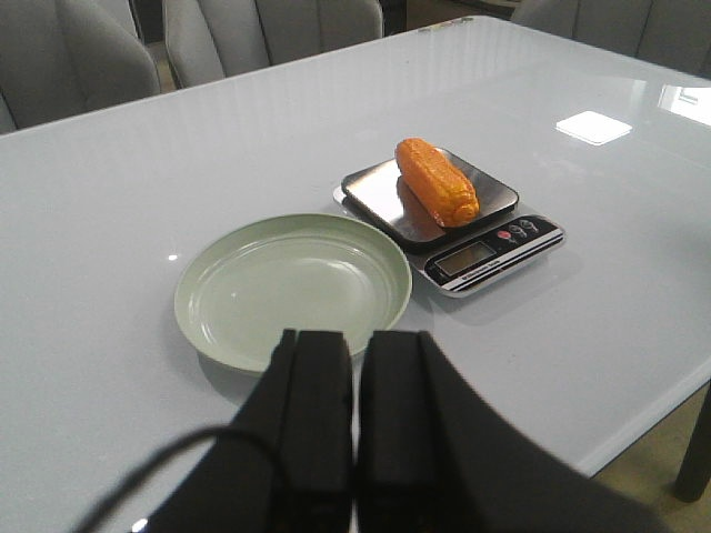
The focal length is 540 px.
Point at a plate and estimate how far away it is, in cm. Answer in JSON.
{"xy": [329, 272], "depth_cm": 49.8}
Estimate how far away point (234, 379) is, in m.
0.412
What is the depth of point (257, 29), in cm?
119.5
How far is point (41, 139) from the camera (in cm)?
76.3
